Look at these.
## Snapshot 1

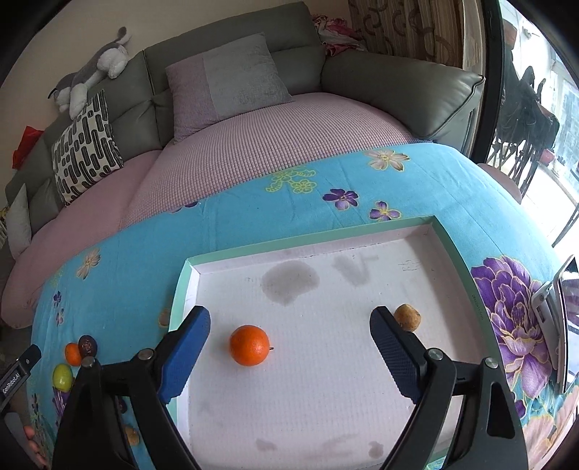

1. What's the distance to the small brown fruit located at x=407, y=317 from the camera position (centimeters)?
16.1
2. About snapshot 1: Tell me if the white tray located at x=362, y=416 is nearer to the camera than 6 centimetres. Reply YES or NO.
NO
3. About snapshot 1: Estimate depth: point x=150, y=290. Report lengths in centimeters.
25.5
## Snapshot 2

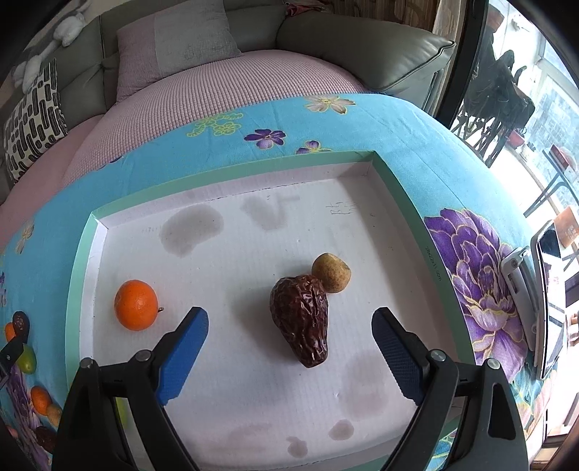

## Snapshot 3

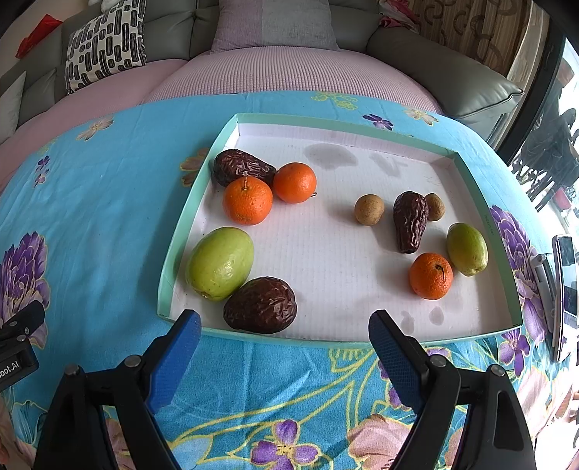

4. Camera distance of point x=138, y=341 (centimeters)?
13.0
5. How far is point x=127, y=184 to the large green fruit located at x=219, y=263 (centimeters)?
18.0
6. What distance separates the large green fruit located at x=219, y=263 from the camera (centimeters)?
13.3
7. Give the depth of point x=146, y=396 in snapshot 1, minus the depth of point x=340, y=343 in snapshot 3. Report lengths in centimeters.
-8.2
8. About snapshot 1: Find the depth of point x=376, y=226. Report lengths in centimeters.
22.0
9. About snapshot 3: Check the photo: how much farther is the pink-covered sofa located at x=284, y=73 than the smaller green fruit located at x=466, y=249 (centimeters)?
25.7
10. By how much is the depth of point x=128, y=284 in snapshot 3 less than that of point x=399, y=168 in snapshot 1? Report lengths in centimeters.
16.1
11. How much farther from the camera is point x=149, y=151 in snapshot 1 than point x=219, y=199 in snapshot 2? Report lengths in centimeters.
54.9
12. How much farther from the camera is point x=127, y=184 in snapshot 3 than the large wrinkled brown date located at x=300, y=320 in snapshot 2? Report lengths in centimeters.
10.0
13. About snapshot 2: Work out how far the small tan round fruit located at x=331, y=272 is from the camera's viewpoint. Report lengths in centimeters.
13.4
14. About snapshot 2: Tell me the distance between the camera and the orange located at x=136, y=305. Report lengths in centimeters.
11.7
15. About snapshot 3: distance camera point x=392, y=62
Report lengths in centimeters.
58.9
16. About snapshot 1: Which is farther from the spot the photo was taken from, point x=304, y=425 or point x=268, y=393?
point x=268, y=393
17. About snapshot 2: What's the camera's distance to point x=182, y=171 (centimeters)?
21.6
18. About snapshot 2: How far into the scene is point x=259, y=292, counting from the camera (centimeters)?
15.1
